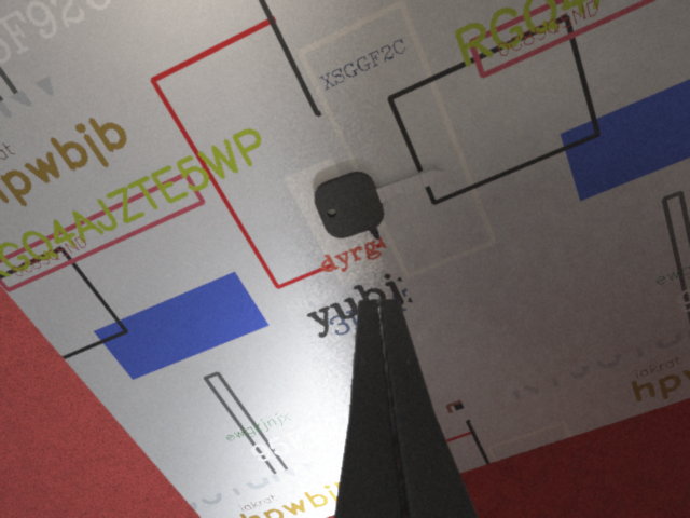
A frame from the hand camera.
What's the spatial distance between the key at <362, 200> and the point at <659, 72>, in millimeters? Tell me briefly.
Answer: The Euclidean distance from the key at <362, 200> to the point at <659, 72> measures 129 mm.
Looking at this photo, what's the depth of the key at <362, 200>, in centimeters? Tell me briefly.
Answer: The distance between the lens and the key at <362, 200> is 26.8 cm.
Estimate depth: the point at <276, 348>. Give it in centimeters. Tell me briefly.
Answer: In this image, the depth of the point at <276, 348> is roughly 31.0 cm.
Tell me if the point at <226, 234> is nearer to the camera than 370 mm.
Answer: yes
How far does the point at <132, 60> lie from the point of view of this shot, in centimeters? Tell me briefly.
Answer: The depth of the point at <132, 60> is 24.1 cm.
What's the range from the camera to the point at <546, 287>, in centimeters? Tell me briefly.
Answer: In this image, the depth of the point at <546, 287> is roughly 29.5 cm.
